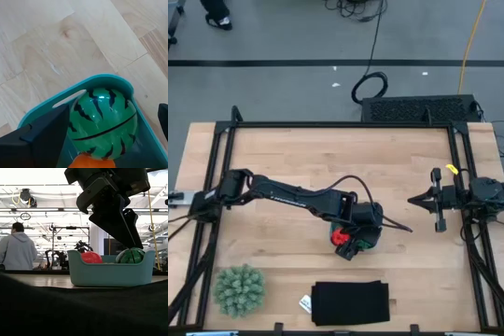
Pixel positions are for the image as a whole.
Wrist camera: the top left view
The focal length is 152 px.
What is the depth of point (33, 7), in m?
0.186
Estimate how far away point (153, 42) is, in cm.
17.2
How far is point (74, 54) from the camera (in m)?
0.175
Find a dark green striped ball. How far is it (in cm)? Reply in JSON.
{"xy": [102, 122], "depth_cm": 10.3}
